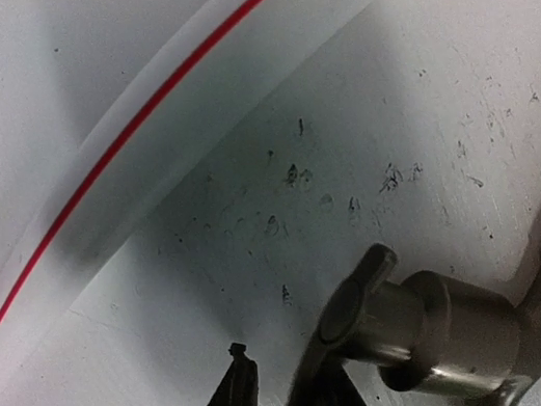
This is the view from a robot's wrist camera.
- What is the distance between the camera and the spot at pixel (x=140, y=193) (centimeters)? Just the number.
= 10.3
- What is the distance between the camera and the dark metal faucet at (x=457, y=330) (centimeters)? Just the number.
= 7.1
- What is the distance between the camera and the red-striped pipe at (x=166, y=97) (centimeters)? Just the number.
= 9.7
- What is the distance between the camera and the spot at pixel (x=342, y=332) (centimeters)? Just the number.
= 7.6
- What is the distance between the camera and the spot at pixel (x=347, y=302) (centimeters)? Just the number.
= 7.9
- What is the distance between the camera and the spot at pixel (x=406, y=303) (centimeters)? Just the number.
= 7.6
